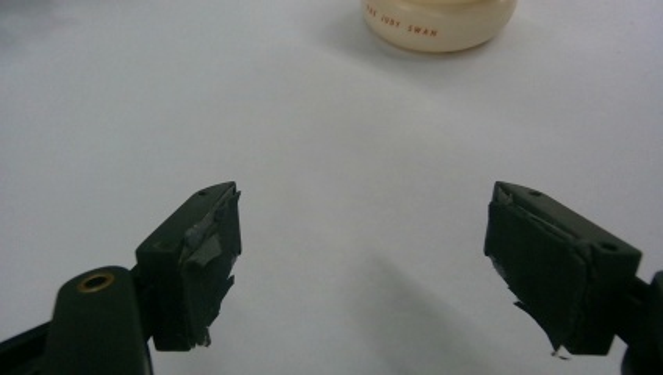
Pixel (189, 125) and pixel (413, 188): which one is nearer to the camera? Pixel (413, 188).
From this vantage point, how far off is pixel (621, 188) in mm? 160 millimeters.
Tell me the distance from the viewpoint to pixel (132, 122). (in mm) 210 millimeters.
